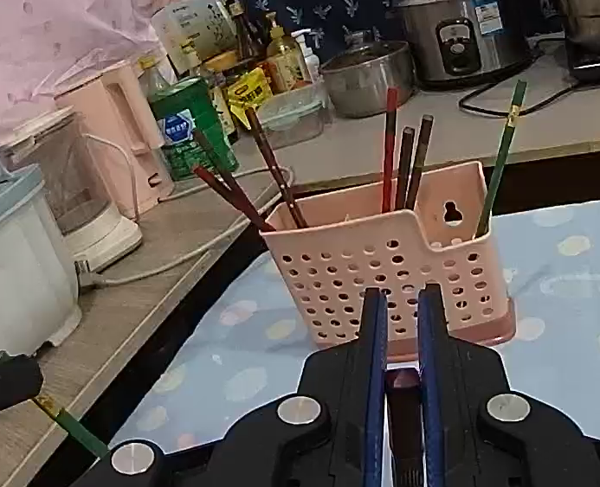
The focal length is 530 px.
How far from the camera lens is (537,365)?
0.388m

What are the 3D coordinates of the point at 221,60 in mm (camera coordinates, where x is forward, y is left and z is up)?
(1229, 199, 428)

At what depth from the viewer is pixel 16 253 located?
515mm

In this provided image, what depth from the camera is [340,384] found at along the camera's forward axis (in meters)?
0.091

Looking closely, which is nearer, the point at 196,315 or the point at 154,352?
the point at 154,352

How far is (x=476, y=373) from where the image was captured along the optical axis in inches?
3.45

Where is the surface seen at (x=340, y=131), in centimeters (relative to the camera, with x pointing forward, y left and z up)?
(98.8, -7.4, 21.0)

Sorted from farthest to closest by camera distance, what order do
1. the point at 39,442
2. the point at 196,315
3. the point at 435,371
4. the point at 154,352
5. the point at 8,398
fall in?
the point at 196,315, the point at 154,352, the point at 39,442, the point at 8,398, the point at 435,371

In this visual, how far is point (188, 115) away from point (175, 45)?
0.405 m

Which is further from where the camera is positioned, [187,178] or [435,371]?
[187,178]

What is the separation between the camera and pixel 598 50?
2.438 feet

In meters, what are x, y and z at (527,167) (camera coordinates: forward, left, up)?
(0.685, -0.311, 0.102)

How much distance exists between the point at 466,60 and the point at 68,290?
2.498 ft

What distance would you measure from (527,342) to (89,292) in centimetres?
53.8

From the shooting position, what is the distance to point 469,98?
0.893m

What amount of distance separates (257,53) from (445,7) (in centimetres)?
50.9

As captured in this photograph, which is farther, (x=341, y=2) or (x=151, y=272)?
(x=341, y=2)

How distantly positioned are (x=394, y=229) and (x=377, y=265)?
39 mm

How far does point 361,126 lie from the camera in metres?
0.970

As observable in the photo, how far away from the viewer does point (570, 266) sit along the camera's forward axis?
0.471 meters

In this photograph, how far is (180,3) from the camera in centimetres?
120.5

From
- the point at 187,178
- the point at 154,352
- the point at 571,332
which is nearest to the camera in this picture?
the point at 571,332

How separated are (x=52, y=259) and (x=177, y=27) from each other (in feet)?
2.686
